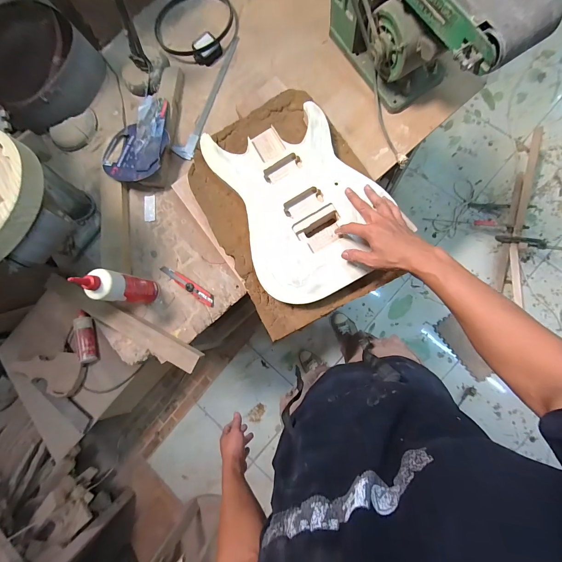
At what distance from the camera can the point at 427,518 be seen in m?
0.194

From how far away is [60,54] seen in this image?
0.874 metres

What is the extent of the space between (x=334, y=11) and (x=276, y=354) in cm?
124.0

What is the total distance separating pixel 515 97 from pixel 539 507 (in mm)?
1760

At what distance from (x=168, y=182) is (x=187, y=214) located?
115mm

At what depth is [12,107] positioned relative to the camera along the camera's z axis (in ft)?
2.797

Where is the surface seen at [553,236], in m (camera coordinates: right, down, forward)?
(1.206, -0.198, 1.246)

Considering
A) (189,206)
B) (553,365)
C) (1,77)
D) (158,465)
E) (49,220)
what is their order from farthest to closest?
(158,465) > (1,77) > (189,206) > (49,220) > (553,365)

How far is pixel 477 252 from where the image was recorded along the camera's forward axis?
1.275 metres

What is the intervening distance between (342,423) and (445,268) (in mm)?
260

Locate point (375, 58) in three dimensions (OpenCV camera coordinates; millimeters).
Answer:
(210, -493, 626)

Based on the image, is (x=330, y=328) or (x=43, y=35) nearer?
(x=43, y=35)

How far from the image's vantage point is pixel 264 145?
60.8 cm

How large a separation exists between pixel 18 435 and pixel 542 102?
2705 mm

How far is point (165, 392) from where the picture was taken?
1422 millimetres

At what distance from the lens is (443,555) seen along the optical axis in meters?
0.170

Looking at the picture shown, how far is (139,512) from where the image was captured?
1.304m

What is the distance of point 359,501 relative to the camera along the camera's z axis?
0.226 metres

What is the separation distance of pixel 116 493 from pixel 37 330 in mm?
815

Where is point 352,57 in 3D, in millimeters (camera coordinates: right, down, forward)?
(186, -578, 731)

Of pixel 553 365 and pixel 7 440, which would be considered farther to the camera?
pixel 7 440

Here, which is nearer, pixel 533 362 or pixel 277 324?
pixel 533 362

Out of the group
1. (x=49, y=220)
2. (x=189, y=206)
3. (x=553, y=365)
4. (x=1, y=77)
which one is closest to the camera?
(x=553, y=365)
